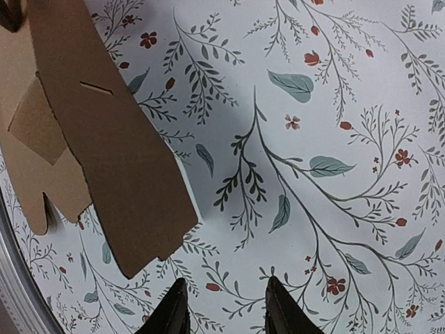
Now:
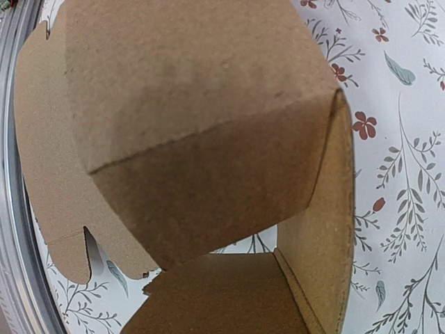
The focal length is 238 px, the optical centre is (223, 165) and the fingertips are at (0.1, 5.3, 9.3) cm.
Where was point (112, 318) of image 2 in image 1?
[51, 250]
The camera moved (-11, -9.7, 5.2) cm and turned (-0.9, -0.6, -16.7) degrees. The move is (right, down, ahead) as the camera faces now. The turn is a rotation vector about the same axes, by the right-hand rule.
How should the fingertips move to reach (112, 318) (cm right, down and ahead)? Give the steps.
Same point in image 1: (51, 250)
Lens distortion: too large to triangulate
Depth by eye ~ 15.4 cm
Right of the camera ~ -9.2 cm
Down from the camera ~ 12.6 cm
Offset = (right, down, depth) - fingertips = (-9.2, 12.6, 15.4) - (0.1, 5.3, 9.3) = (-9.3, 7.3, 6.1) cm
Between the fingers? no
